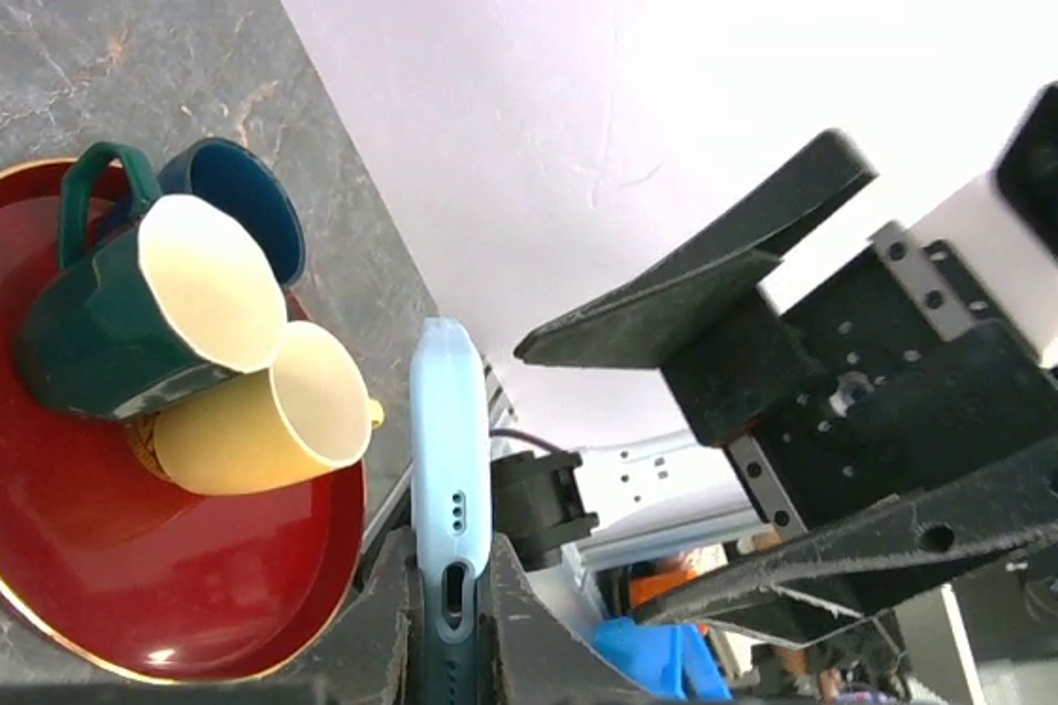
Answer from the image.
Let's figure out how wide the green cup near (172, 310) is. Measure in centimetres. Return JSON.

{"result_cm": 10.2}

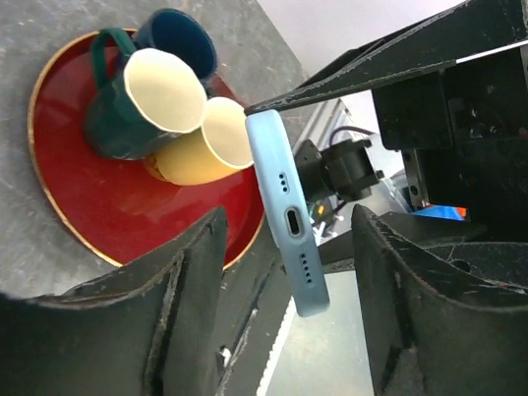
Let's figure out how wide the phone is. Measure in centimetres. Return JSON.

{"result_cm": 1.3}

